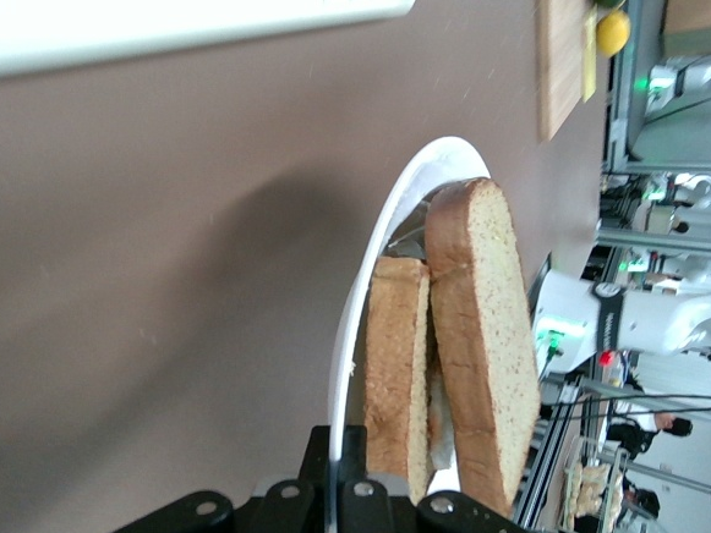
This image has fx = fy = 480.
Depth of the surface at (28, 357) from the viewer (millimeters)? 188 mm
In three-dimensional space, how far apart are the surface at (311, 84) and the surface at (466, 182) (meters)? 0.151 m
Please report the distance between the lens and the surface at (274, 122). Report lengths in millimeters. 280 mm
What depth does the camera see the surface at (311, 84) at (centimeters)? 30.2 cm
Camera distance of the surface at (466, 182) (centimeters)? 19.8 cm
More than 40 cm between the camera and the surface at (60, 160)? No
